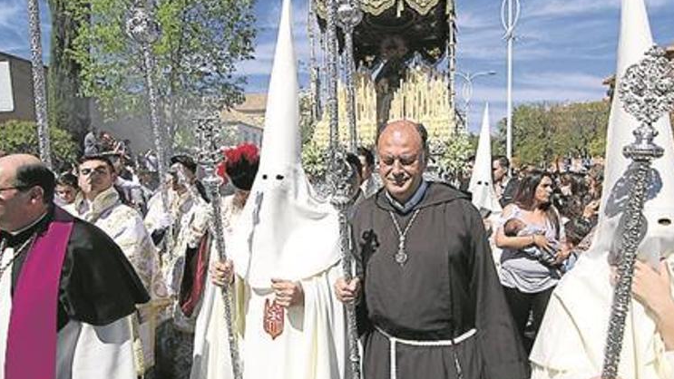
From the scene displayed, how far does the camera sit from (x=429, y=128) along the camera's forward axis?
1793 centimetres

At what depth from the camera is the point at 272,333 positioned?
12.7 feet

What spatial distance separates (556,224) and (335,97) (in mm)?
3159

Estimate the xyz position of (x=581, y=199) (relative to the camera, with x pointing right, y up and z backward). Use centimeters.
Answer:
(303, -13, -874)

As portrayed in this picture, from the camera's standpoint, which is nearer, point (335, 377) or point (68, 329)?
point (68, 329)

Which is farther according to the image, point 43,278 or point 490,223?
point 490,223

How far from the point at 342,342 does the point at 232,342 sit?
2.03 ft

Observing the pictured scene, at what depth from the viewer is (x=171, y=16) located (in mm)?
17396

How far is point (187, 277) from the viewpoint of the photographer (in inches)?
197

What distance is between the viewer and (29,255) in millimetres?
2902

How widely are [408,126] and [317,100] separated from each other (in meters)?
14.3

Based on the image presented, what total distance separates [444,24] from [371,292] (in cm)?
1522

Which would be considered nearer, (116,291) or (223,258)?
(116,291)

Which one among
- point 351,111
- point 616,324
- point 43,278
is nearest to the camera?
point 616,324

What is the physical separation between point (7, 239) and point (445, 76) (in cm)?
1592

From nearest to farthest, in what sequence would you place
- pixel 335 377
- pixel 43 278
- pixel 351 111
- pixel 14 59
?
pixel 43 278, pixel 335 377, pixel 351 111, pixel 14 59

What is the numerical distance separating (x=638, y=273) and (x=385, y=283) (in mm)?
1169

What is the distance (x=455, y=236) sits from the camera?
312 centimetres

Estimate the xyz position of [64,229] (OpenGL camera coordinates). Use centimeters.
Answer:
(-114, -17, -297)

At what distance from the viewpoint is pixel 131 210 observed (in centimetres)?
476

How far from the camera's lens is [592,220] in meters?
6.50

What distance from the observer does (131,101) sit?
68.2ft

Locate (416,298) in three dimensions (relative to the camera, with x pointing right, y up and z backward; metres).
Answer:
(0.35, -0.48, -3.11)
